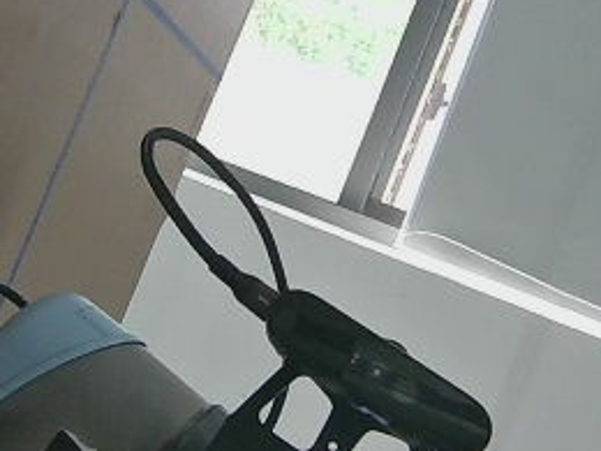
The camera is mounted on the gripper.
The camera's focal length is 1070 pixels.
does point (169,68) sit closer to the lens than point (581,412) does
yep
For this photo, is point (544,109) or point (181,28) closer to the camera?
point (181,28)
How far away from the viewer does point (105,176) sit? (Unit: m) Number only.
1.14
Please report the distance between the lens and point (535,380). (Unit: m) Number only.
2.44
Need depth of point (174,42) from the camera. (Unit: m) Number only.
1.19
